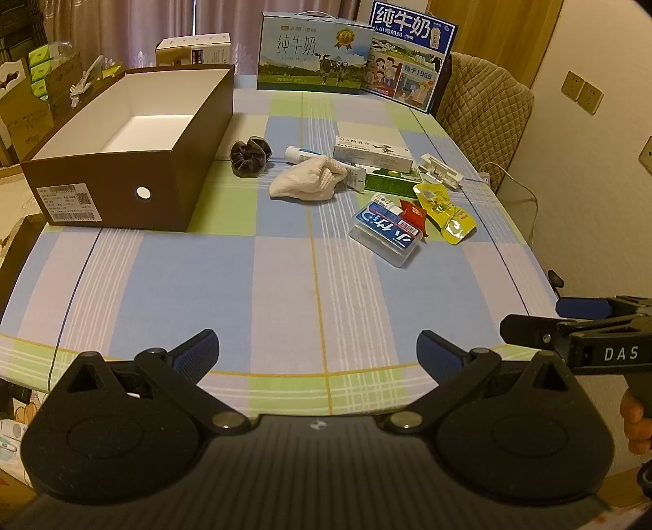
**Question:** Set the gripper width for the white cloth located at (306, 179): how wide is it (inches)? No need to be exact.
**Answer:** 2 in.

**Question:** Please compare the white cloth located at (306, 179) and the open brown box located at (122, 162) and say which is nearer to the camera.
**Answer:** The open brown box.

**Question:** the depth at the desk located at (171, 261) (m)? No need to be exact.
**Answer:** 0.31 m.

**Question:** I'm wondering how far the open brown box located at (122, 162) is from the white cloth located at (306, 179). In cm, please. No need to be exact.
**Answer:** 22 cm.

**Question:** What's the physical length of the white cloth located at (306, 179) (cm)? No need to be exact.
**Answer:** 10 cm.

